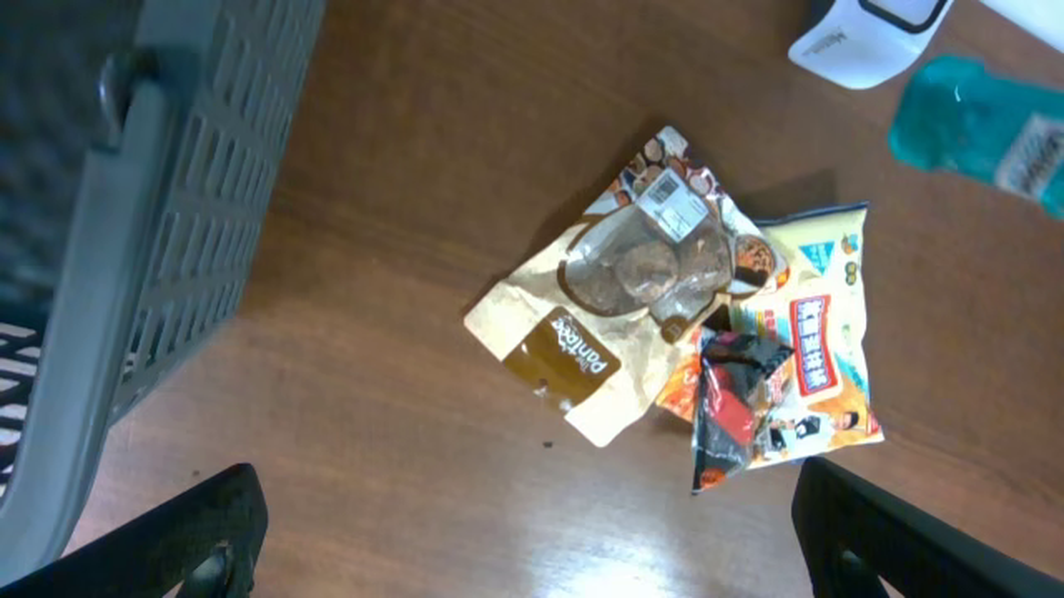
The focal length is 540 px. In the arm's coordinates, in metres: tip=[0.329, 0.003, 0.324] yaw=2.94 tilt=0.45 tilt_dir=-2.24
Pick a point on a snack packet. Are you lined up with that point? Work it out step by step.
Snack packet: at (582, 323)
Spot straight below the gripper: (441, 316)
Error right in the image ≈ 0.106 m
Error up in the image ≈ -0.003 m
Image right, in the arm's axes = (cos(yaw), sin(yaw)) = (cos(2.94), sin(2.94)) = (-0.980, 0.200)
Image up, in the arm's axes = (-sin(yaw), cos(yaw)) = (-0.200, -0.980)
Move = error right × image right + error up × image up = 0.106 × (-0.980, 0.200) + (-0.003) × (-0.200, -0.980) = (-0.103, 0.024) m
Target = tip + move = (0.329, 0.003) + (-0.103, 0.024) = (0.226, 0.027) m
Length of the move = √((-0.103)² + 0.024²) = 0.106 m
Lined up (within 0.02 m)? 0.106 ≥ 0.02, so no
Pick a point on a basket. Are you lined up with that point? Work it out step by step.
Basket: at (142, 118)
Spot straight below the gripper: (441, 316)
Error right in the image ≈ -0.089 m
Error up in the image ≈ 0.078 m
Image right, in the arm's axes = (cos(yaw), sin(yaw)) = (cos(2.94), sin(2.94)) = (-0.980, 0.200)
Image up, in the arm's axes = (-sin(yaw), cos(yaw)) = (-0.200, -0.980)
Move = error right × image right + error up × image up = -0.089 × (-0.980, 0.200) + 0.078 × (-0.200, -0.980) = (0.072, -0.094) m
Target = tip + move = (0.329, 0.003) + (0.072, -0.094) = (0.401, -0.091) m
Length of the move = √(0.072² + (-0.094)²) = 0.118 m
Lined up (within 0.02 m)? 0.118 ≥ 0.02, so no
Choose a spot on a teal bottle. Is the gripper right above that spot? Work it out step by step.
Teal bottle: at (976, 127)
Spot straight below the gripper: (441, 316)
Error right in the image ≈ 0.291 m
Error up in the image ≈ 0.123 m
Image right, in the arm's axes = (cos(yaw), sin(yaw)) = (cos(2.94), sin(2.94)) = (-0.980, 0.200)
Image up, in the arm's axes = (-sin(yaw), cos(yaw)) = (-0.200, -0.980)
Move = error right × image right + error up × image up = 0.291 × (-0.980, 0.200) + 0.123 × (-0.200, -0.980) = (-0.310, -0.062) m
Target = tip + move = (0.329, 0.003) + (-0.310, -0.062) = (0.019, -0.059) m
Length of the move = √((-0.310)² + (-0.062)²) = 0.316 m
Lined up (within 0.02 m)? 0.316 ≥ 0.02, so no
